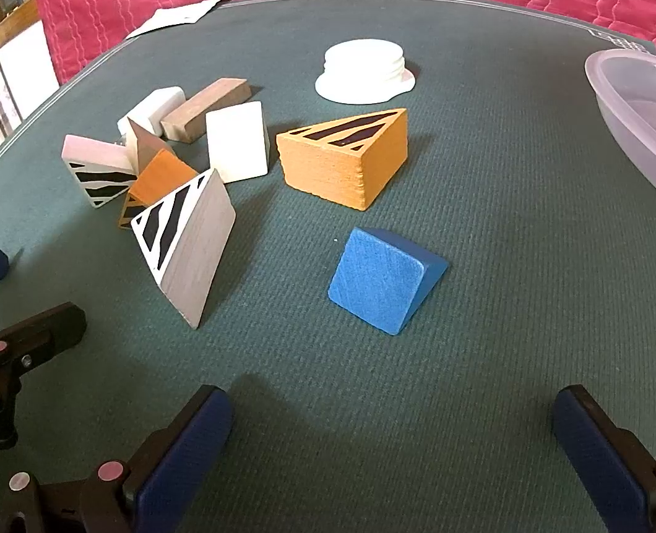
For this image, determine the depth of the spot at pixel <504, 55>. Approx. 25.8 centimetres
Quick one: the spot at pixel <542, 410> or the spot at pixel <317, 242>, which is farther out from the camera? The spot at pixel <317, 242>
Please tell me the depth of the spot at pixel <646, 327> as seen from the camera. Approx. 10.9 centimetres
